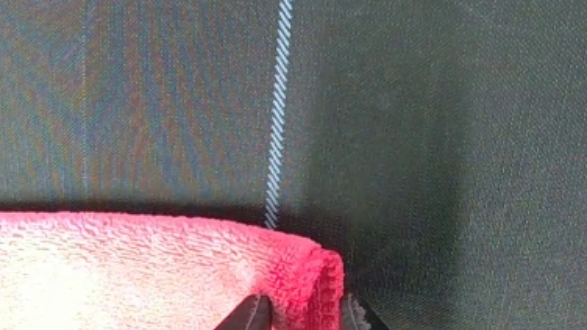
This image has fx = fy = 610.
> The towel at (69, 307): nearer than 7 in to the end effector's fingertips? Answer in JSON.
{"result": true}
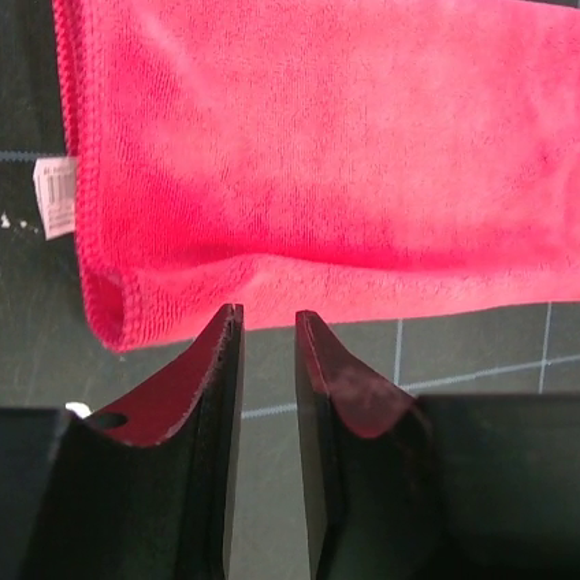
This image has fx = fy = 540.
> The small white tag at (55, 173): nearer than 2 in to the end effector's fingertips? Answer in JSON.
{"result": false}
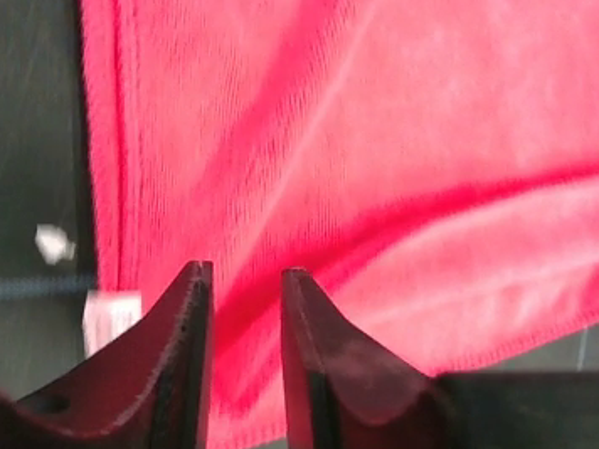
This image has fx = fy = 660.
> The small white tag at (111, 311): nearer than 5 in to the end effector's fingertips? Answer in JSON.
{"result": true}
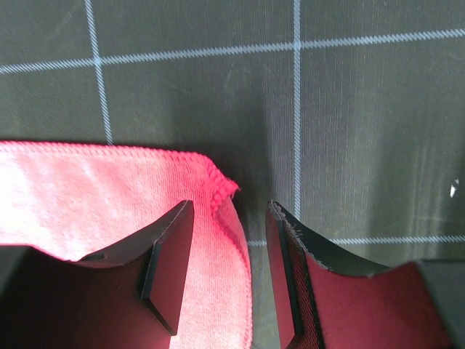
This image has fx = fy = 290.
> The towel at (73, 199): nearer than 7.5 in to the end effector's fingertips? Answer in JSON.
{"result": true}
